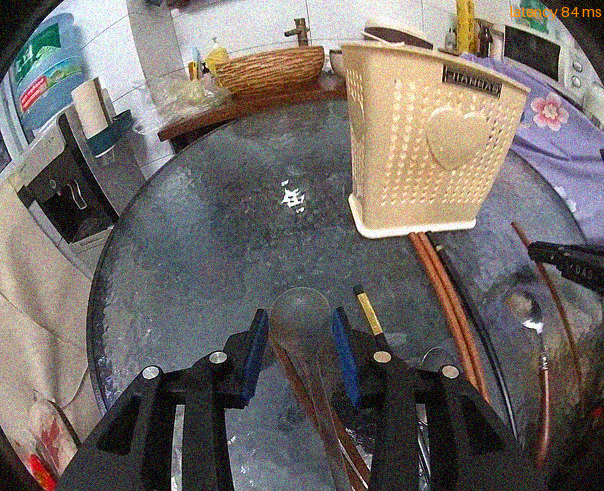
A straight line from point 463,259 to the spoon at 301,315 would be sixteen centimetres long.
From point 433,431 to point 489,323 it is fourteen centimetres.
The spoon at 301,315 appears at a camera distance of twelve centimetres.
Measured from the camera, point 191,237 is twenty-three centimetres away.
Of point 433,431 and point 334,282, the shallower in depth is point 433,431.
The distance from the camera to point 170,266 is twenty-one centimetres.
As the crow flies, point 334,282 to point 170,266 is sixteen centimetres.
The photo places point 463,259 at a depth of seventeen centimetres.
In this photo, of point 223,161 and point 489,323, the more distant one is point 223,161.
